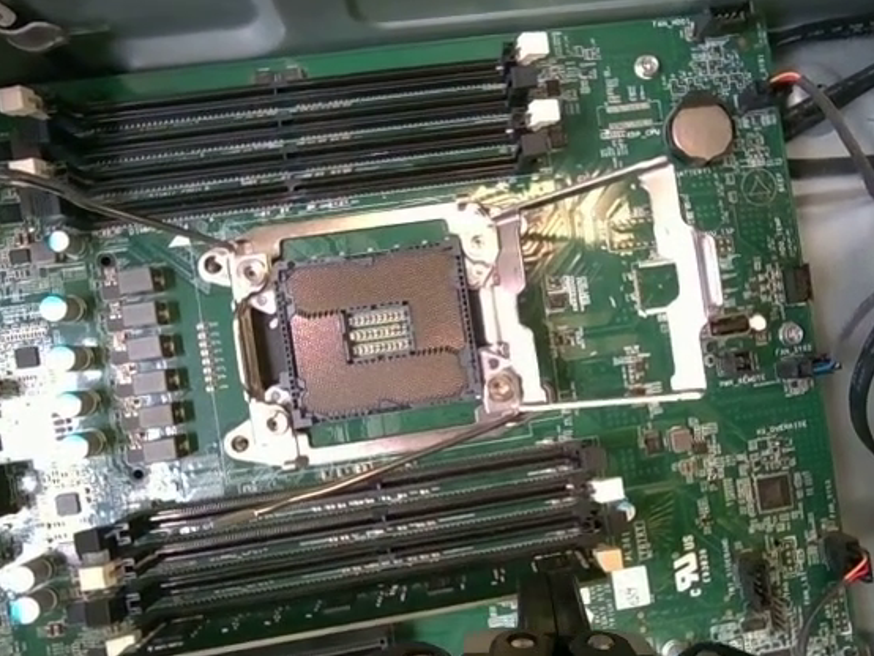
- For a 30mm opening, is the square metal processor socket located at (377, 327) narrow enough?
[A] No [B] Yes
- A
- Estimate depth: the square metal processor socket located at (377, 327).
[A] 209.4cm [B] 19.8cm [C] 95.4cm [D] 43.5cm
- B
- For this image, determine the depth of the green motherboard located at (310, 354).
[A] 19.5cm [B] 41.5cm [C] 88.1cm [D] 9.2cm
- A
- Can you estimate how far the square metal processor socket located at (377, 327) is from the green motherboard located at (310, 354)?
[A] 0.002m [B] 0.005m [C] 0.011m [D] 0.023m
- D
